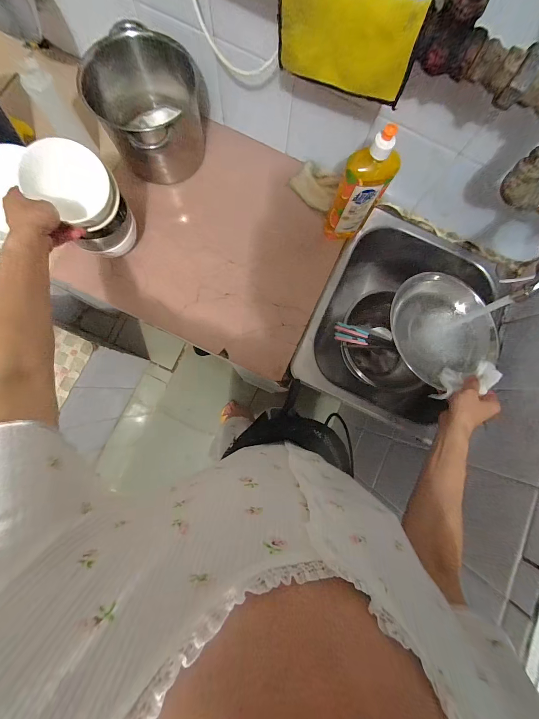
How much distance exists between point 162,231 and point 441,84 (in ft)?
1.660

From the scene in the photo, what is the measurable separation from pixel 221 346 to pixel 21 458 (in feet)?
1.189

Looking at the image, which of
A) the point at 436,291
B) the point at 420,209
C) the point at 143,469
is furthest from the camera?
the point at 143,469

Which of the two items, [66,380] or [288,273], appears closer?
[288,273]

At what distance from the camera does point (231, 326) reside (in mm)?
529

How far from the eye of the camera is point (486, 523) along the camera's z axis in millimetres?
407

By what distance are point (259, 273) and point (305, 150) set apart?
0.887ft

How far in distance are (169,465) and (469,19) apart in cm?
146.2

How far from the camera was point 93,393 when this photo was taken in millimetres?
1117

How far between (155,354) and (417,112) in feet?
3.847

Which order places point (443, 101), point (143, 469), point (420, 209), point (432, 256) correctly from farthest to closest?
point (143, 469), point (432, 256), point (420, 209), point (443, 101)

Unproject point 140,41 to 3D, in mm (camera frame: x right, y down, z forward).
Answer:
(-204, -503, 421)

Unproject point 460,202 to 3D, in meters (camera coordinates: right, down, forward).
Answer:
(0.357, -0.293, 0.499)

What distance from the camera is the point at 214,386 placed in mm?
1286

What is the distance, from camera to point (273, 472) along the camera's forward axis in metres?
0.287

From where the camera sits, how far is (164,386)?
49.60 inches

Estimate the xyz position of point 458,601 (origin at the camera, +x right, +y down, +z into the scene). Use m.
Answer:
(0.214, 0.274, 0.302)

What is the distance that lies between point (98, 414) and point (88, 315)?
453 mm

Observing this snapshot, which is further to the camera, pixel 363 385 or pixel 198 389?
pixel 198 389

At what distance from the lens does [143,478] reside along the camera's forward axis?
1230mm

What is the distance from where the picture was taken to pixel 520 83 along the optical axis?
0.276 meters

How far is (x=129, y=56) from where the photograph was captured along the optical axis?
0.446 m
